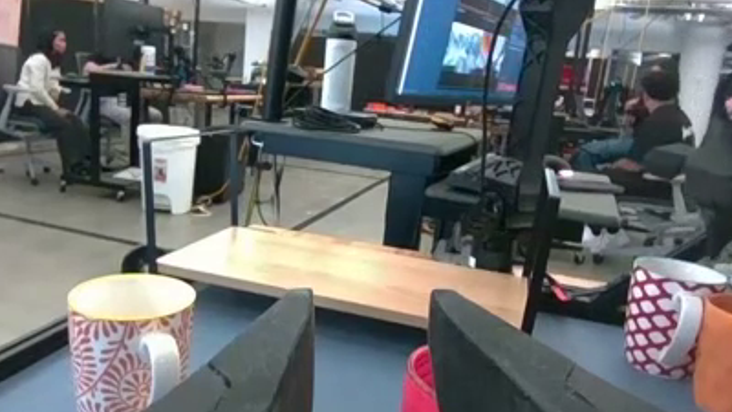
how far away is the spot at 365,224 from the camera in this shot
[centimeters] 387.2 cm
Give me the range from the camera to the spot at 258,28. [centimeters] 528.5 cm
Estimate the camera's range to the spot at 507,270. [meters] 0.773 m
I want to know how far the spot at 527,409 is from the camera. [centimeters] 6.8 cm
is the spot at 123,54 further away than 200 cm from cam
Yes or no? Yes
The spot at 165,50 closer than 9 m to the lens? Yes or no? Yes
